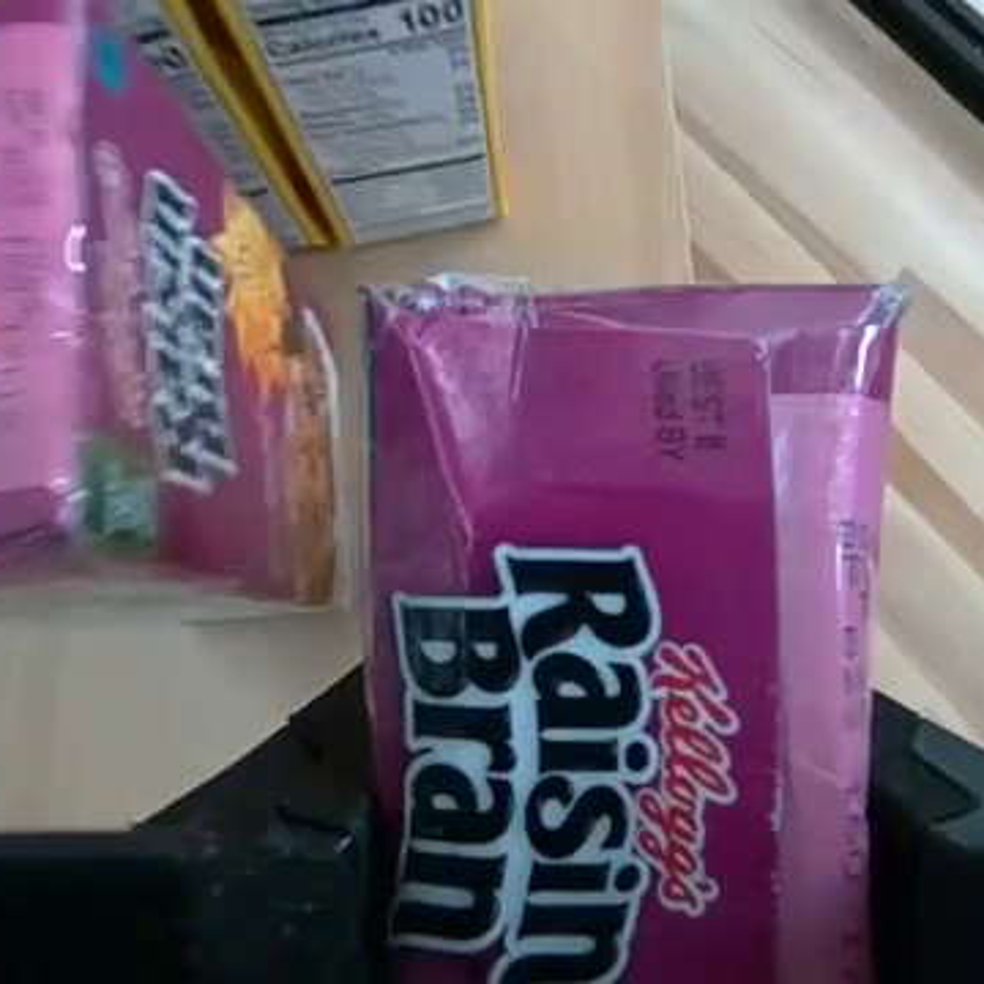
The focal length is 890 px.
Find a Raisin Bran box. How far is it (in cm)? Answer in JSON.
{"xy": [630, 438], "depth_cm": 6.5}
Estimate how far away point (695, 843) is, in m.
0.06
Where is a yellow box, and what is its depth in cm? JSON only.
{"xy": [367, 66], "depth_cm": 15.4}
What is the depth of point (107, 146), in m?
0.11
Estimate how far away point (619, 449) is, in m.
0.07
